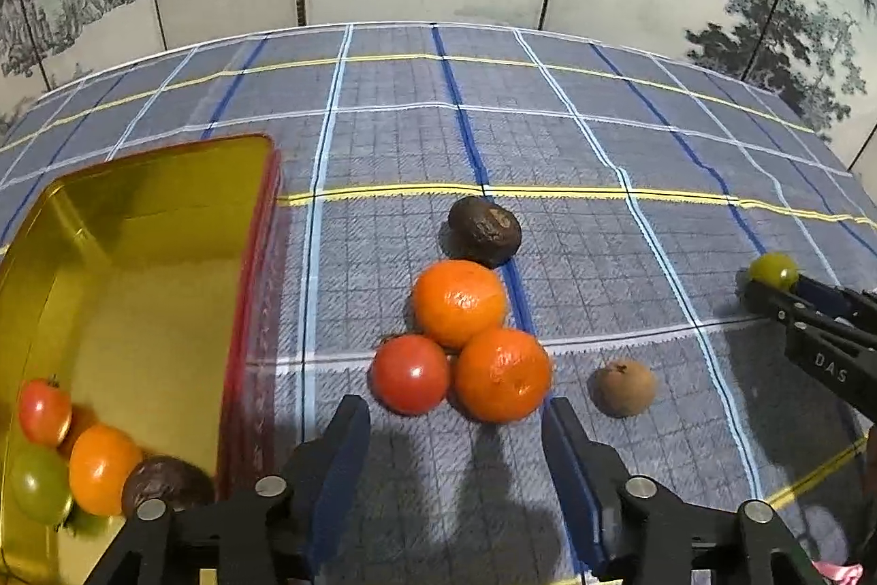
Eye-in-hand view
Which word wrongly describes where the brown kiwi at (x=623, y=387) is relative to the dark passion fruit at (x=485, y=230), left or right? Left
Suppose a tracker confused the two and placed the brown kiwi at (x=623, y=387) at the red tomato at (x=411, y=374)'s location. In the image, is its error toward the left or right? Left
